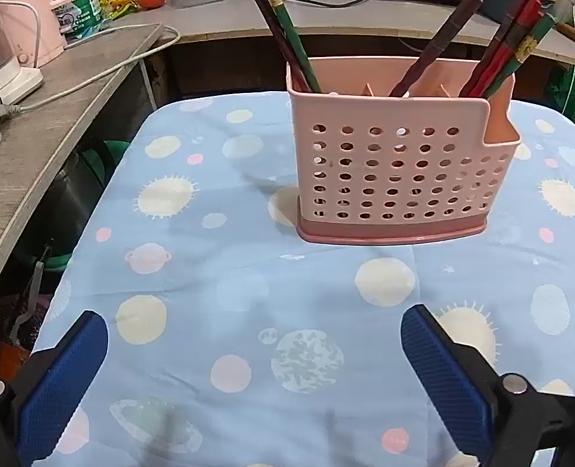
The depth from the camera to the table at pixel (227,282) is 11.9 inches.
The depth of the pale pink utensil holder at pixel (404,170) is 10.0 inches.
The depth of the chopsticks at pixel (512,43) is 6.7 inches.
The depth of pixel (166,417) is 9.0 inches.
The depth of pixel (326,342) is 10.4 inches.
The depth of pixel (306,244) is 12.7 inches.
